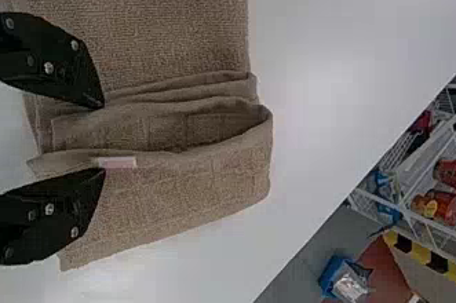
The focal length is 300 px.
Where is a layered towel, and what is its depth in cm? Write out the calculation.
Pixel: (157, 22)
Edges: (30, 121), (255, 86)
Size in the image = sqrt((255 - 30)**2 + (121 - 86)**2) = 228 px
Physical size ~ 17.4 cm
Depth = focal length * physical size / size in the image = 300 * 17.4 / 228 = 22.9 cm
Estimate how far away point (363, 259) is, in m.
1.922
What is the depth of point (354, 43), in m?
0.323
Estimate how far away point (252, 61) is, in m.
0.277
